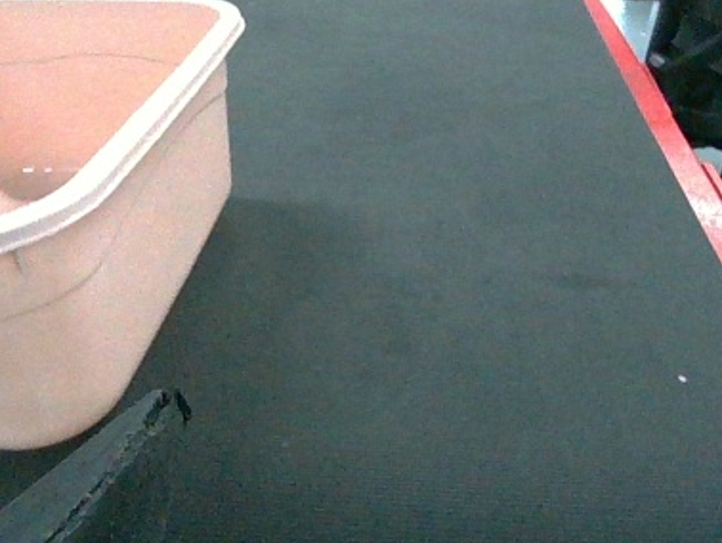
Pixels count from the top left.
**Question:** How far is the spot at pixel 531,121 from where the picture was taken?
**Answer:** 0.739 m

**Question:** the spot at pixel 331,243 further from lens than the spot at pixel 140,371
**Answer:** yes

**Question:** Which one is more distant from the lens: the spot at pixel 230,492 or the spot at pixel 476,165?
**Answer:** the spot at pixel 476,165

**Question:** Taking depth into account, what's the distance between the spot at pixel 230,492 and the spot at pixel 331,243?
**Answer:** 0.217 m

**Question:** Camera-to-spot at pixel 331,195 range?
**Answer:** 0.616 m

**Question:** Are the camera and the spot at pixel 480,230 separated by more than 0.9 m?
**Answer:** no

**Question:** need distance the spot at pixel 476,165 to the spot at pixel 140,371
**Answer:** 0.343 m

